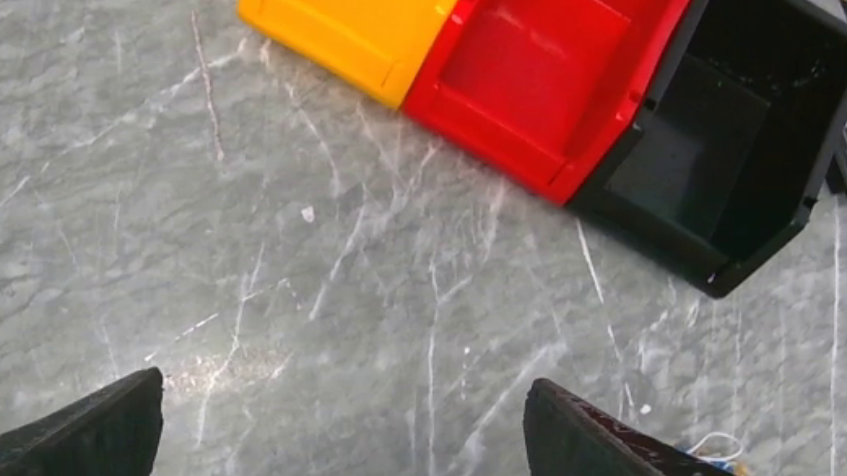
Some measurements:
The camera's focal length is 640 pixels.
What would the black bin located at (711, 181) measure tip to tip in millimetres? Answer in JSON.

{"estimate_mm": 182}

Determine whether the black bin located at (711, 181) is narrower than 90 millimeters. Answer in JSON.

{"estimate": false}

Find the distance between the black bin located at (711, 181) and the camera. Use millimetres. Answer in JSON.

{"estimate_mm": 452}

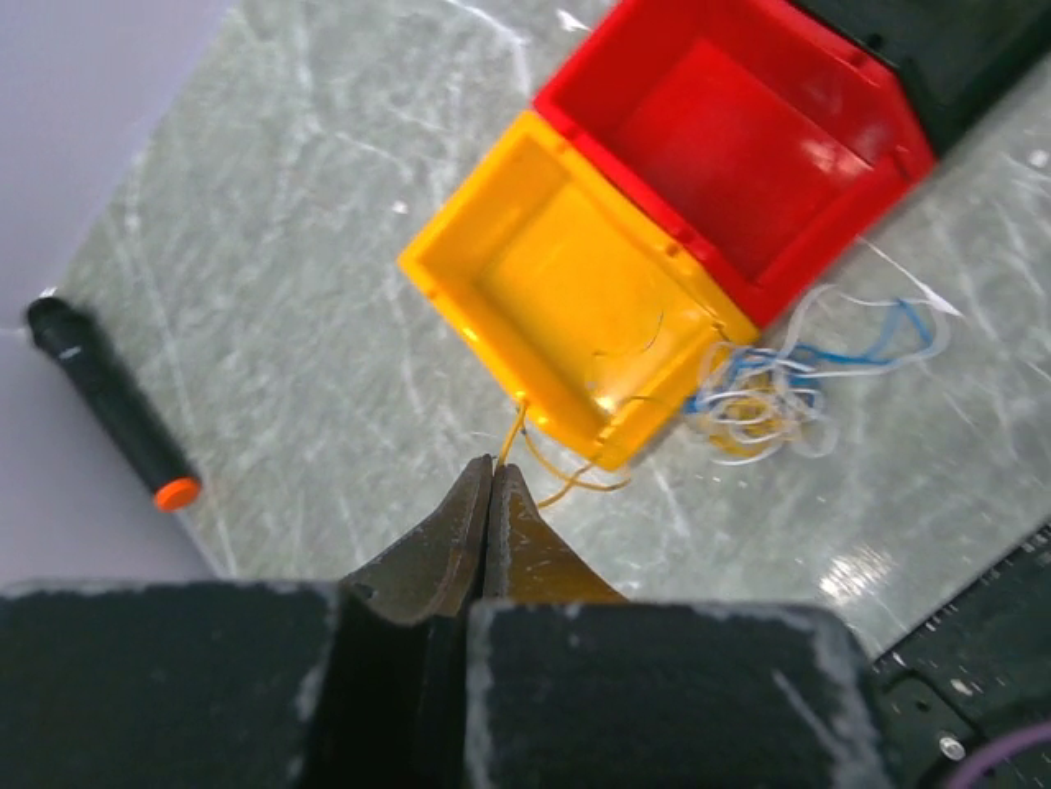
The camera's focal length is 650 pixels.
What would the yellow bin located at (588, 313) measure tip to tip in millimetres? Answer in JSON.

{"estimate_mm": 180}

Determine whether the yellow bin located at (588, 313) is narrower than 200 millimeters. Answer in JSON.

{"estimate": true}

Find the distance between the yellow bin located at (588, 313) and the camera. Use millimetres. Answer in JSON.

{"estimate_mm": 427}

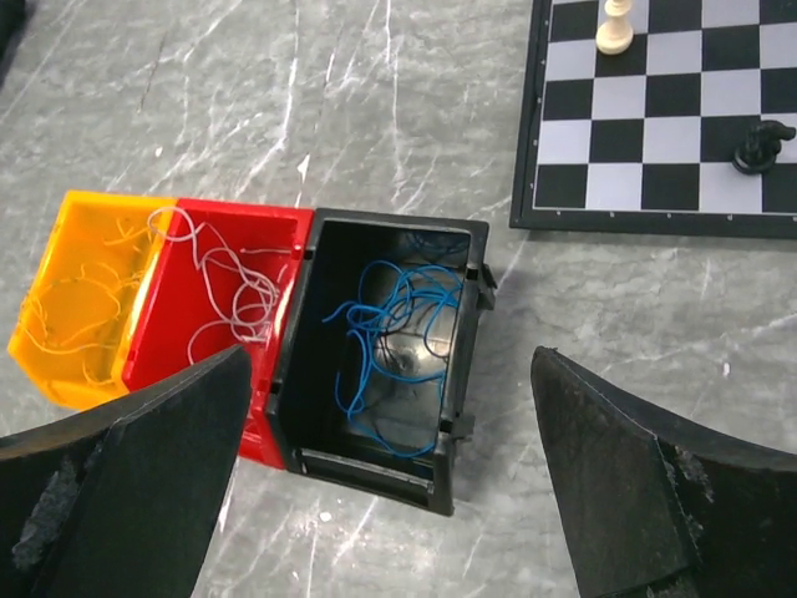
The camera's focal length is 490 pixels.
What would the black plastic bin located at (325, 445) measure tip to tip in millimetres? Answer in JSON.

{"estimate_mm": 181}

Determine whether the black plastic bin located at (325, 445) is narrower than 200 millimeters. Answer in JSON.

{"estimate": true}

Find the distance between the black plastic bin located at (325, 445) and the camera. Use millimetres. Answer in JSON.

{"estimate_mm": 349}

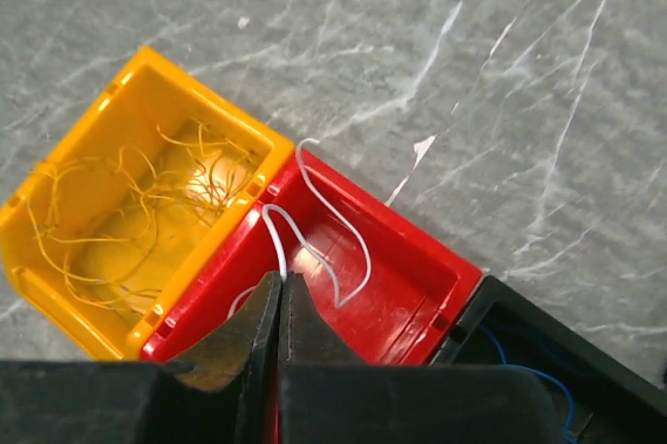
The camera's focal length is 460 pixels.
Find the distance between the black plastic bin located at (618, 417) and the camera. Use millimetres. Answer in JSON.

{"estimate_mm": 248}

